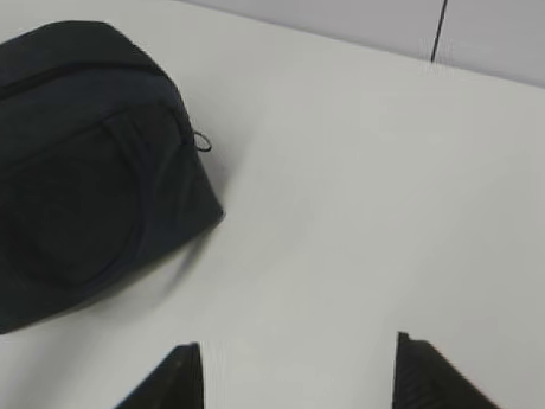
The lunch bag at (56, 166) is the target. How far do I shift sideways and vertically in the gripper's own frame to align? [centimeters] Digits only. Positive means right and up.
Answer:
(-16.5, -3.5)
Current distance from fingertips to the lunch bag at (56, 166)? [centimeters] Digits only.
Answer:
34.9
